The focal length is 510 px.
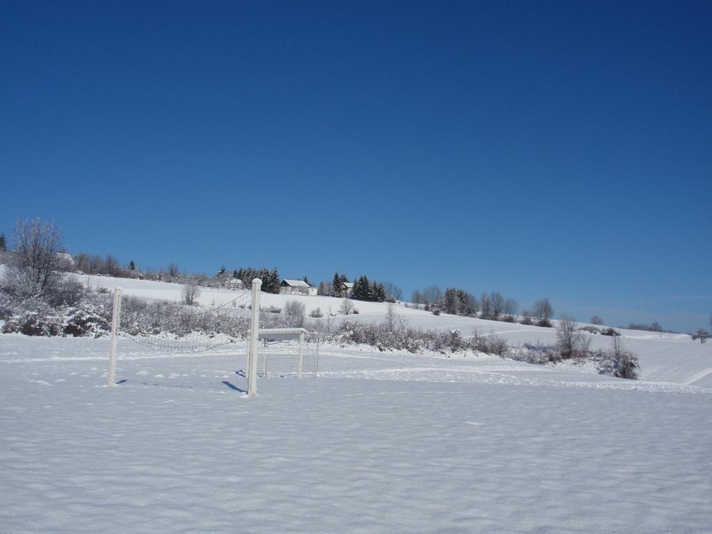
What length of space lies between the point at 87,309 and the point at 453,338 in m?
26.9

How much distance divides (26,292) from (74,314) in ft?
14.8

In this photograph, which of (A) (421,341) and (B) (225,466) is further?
(A) (421,341)

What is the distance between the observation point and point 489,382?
19859 mm

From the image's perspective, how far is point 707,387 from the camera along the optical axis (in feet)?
107

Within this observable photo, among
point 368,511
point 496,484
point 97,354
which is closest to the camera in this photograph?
point 368,511

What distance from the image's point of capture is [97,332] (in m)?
30.9

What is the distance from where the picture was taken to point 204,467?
17.5 feet

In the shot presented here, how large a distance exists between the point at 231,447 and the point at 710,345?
62406mm

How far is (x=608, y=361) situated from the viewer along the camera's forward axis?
3969 centimetres

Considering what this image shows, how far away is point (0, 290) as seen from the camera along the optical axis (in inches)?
1238

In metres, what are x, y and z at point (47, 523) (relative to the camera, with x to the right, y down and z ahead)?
(-2.22, 1.85, 3.67)

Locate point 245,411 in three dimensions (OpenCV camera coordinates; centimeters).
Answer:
(-198, 257, 907)

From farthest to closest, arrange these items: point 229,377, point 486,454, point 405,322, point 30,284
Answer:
1. point 405,322
2. point 30,284
3. point 229,377
4. point 486,454

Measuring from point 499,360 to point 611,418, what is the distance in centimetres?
2830

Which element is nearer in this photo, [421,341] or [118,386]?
[118,386]

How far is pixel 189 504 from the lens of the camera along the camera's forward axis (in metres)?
4.23

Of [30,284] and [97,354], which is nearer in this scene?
[97,354]

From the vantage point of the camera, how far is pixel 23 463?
5125 mm

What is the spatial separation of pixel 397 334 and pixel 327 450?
34515mm

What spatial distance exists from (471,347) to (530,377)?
16.3 meters

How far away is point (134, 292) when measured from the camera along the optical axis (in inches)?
2234

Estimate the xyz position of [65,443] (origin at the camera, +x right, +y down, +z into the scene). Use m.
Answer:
(-3.46, 2.11, 6.06)
